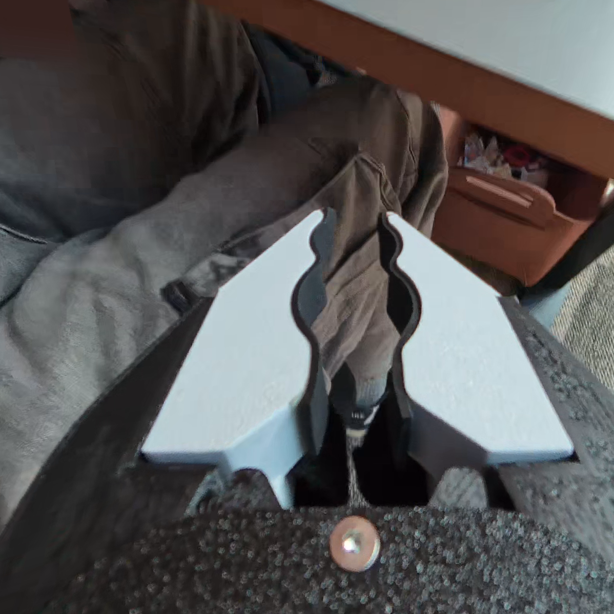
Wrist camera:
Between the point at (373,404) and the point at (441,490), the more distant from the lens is the point at (373,404).
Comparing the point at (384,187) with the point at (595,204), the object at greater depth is the point at (595,204).
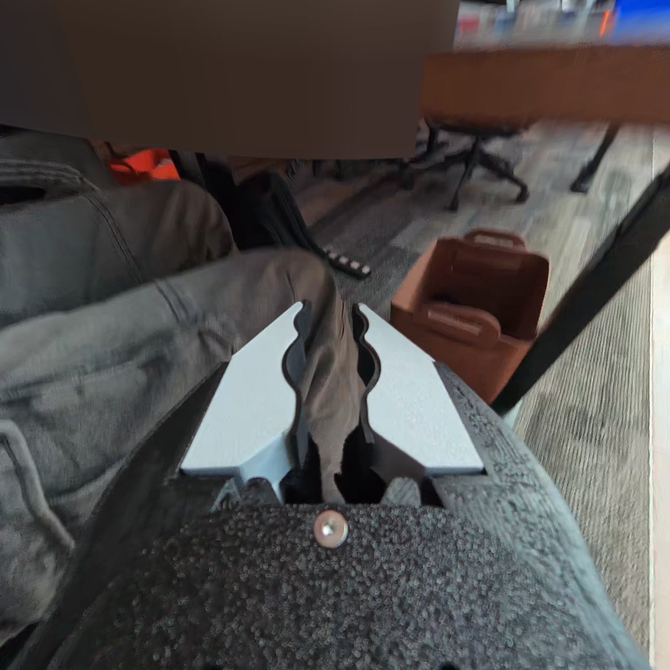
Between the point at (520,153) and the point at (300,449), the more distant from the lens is the point at (520,153).
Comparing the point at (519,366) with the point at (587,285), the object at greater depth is the point at (519,366).
